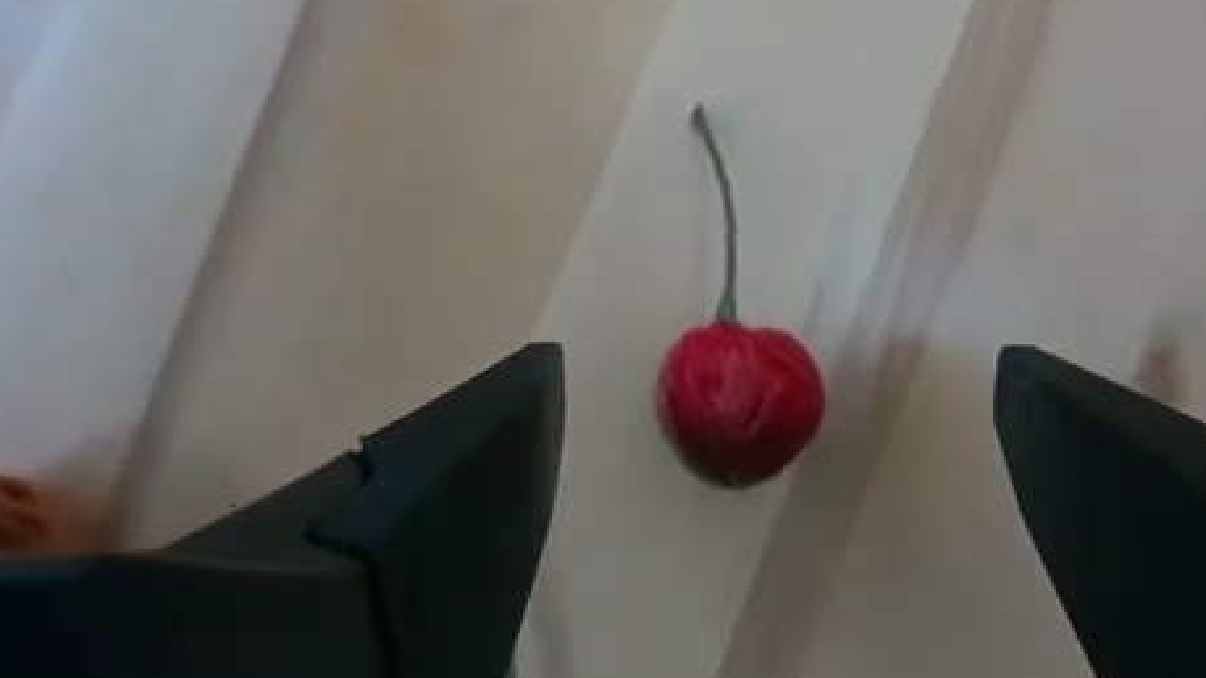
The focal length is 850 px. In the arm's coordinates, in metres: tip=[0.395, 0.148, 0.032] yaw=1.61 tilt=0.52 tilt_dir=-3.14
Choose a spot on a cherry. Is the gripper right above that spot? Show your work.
Cherry: at (739, 398)
Going straight down, the gripper lands at: (782, 380)
Offset right in the image ≈ -0.005 m
Offset up in the image ≈ -0.002 m
Image right, in the arm's axes = (cos(yaw), sin(yaw)) = (cos(1.61), sin(1.61)) = (-0.039, 0.999)
Image up, in the arm's axes = (-sin(yaw), cos(yaw)) = (-0.999, -0.039)
Move = offset right × image right + offset up × image up = -0.005 × (-0.039, 0.999) + (-0.002) × (-0.999, -0.039) = (0.002, -0.005) m
New position = tip + move = (0.395, 0.148) + (0.002, -0.005) = (0.397, 0.143) m
Distance to move = √(0.002² + (-0.005)²) = 0.005 m
Lined up (within 0.02 m)? 0.005 < 0.02, so yes
